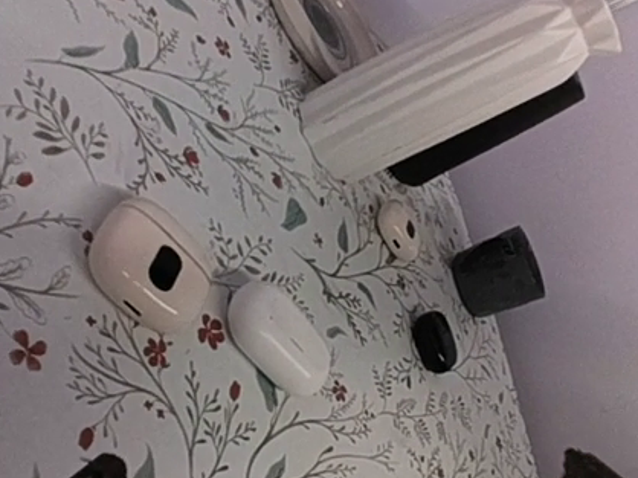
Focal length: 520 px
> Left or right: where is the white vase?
right
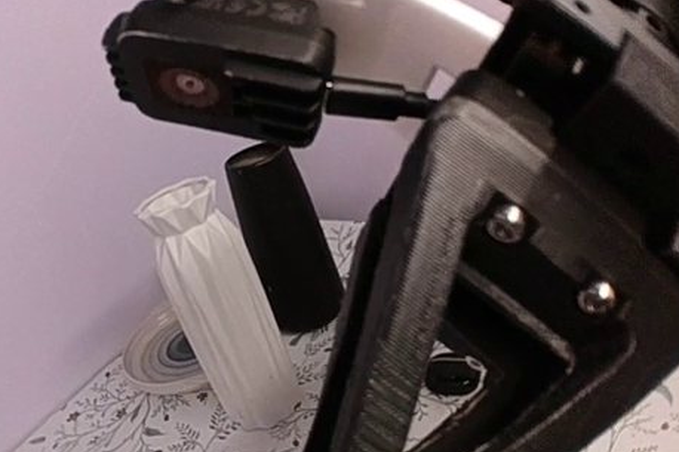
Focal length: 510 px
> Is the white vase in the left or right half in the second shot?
left
